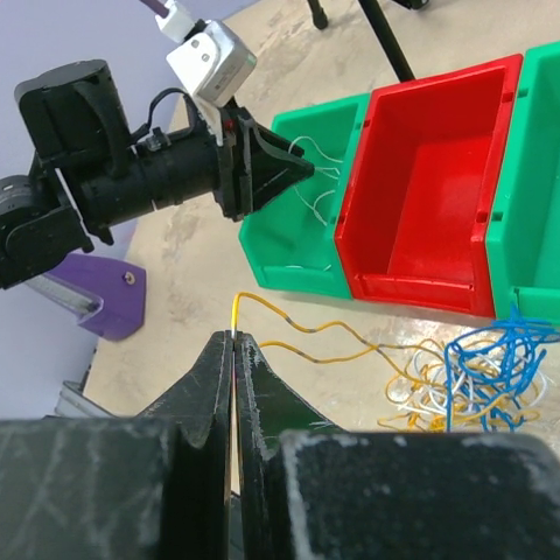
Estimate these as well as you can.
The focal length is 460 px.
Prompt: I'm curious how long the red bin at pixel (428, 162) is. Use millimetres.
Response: I'd guess 179 millimetres.

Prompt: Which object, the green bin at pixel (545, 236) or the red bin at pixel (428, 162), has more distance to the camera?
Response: The red bin, by depth.

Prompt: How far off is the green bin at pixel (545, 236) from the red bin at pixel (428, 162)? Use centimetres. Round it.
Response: 13 centimetres or so.

